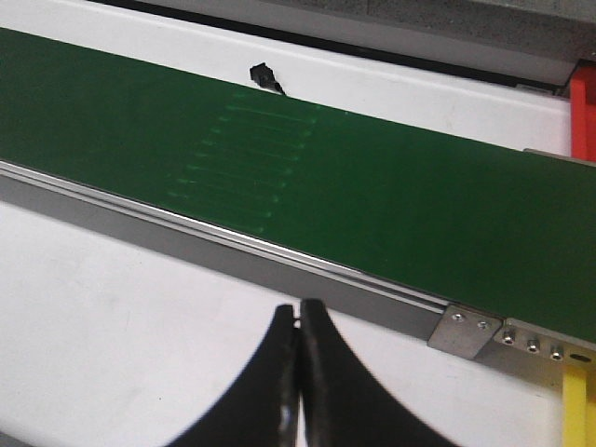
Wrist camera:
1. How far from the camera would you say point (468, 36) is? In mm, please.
486 millimetres
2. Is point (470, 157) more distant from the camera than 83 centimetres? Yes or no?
No
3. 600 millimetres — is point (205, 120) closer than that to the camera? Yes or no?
Yes
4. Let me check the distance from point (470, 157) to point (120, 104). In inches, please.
11.7 inches
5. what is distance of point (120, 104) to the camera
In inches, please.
15.9 inches
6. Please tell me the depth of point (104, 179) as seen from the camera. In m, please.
0.352 metres
